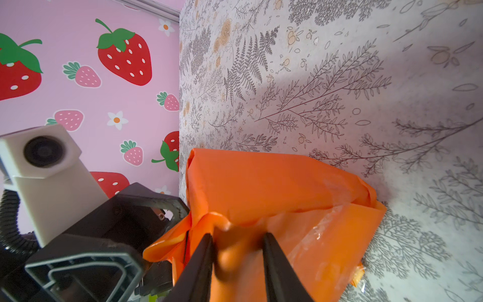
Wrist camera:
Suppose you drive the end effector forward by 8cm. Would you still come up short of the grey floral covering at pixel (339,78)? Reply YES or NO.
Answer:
YES
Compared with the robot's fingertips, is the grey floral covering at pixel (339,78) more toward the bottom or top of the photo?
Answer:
top
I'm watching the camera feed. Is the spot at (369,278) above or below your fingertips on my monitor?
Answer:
below
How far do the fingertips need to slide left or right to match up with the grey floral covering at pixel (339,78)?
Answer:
3.9in to the right
